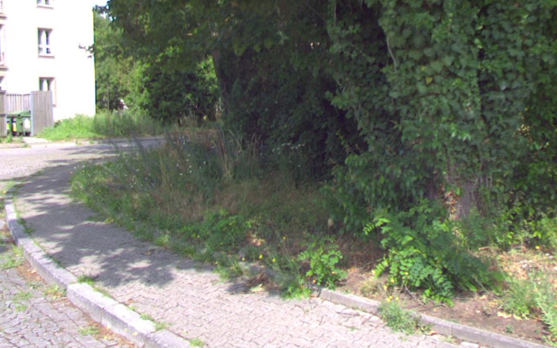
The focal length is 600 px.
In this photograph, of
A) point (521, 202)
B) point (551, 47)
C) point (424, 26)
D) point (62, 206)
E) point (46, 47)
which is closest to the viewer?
point (424, 26)

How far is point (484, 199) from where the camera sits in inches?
205

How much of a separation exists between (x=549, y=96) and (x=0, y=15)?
41.5 meters

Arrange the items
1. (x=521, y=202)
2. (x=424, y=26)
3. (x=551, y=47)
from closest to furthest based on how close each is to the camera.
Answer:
1. (x=424, y=26)
2. (x=551, y=47)
3. (x=521, y=202)

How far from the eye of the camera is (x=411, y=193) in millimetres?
5138

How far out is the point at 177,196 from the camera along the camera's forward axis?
26.2 ft

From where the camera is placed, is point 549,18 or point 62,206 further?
point 62,206

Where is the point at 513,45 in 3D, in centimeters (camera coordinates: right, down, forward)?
(192, -103, 498)

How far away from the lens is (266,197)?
7229mm

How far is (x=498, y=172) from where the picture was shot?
521 centimetres

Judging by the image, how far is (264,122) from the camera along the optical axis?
35.7ft

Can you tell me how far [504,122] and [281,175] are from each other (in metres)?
4.88

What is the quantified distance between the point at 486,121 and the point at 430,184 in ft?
2.16

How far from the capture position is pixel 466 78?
4741 mm

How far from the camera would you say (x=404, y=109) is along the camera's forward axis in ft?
18.6

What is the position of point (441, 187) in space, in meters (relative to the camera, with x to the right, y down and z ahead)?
(1.34, 0.10, 5.14)

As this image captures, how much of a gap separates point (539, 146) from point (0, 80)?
134 ft

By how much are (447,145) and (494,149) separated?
2.02 feet

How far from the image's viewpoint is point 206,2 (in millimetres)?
9796

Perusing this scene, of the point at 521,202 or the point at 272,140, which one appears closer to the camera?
the point at 521,202

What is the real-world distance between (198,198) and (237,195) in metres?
0.57

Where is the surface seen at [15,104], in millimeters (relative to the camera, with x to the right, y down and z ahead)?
(-15613, -3934, 34379)

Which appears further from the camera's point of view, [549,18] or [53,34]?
[53,34]
